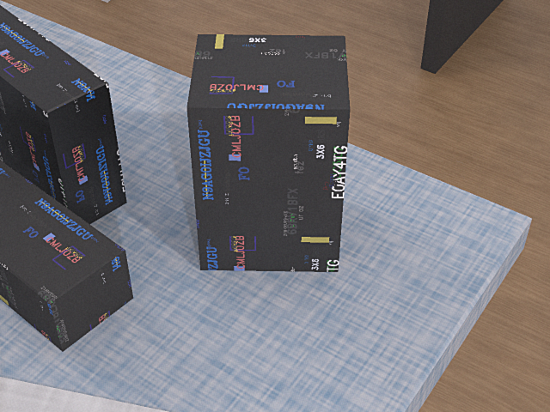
**From where the camera is, is the box at pixel (269, 150) the more distant one compared to pixel (168, 73)? Return a boolean.**
False

**Can you tell how far pixel (318, 196) is from the camera? I need it in centimeters.**
Somewhere near 44.8 centimeters.

**camera to pixel (279, 154) distance pls
I need it in centimeters.**
Maybe 42.9 centimeters.

**What's the camera's distance to pixel (112, 97)? I need it in centimeters.**
The camera is 60.2 centimeters from pixel (112, 97).

**depth of pixel (13, 224)
I need it in centimeters.**
Close to 45.9 centimeters.

